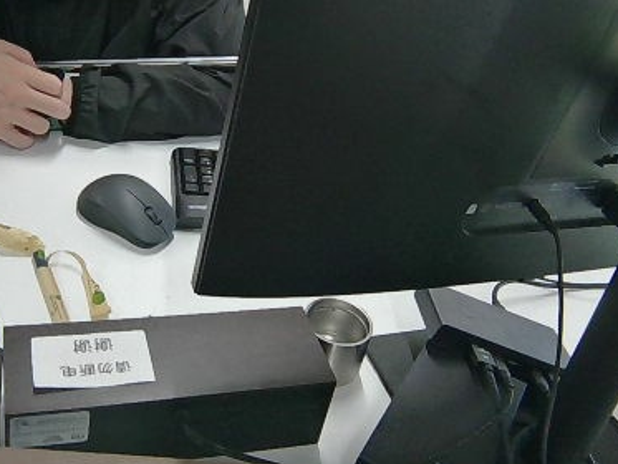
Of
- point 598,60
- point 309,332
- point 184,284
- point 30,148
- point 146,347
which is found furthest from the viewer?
point 30,148

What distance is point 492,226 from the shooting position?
0.533 metres

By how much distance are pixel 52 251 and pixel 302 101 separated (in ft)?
1.260

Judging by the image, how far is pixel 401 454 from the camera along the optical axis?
556mm

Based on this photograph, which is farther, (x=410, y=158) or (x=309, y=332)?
(x=309, y=332)

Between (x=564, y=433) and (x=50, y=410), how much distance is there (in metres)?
0.353

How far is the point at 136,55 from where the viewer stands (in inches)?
38.94

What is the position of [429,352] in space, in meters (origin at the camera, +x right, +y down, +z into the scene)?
(0.097, 0.097, 0.635)

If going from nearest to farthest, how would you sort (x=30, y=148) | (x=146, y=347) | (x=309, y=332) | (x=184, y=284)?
1. (x=146, y=347)
2. (x=309, y=332)
3. (x=184, y=284)
4. (x=30, y=148)

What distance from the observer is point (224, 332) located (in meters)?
0.570

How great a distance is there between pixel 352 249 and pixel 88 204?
0.347 m

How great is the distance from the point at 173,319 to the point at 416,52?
0.903 ft

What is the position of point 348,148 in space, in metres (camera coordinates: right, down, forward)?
(0.023, -0.048, 0.444)

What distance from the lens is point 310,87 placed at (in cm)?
40.8

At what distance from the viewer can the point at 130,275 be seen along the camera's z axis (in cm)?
70.0

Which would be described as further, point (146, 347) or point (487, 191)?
point (146, 347)

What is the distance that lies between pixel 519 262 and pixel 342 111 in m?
0.216

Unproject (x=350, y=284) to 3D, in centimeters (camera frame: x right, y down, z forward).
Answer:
(2.8, 3.5, 52.5)

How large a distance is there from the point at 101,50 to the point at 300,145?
664 mm

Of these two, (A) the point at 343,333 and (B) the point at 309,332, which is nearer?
(B) the point at 309,332

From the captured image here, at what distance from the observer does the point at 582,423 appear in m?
0.555

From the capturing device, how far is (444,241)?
52.6cm

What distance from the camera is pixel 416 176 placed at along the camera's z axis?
0.476 metres
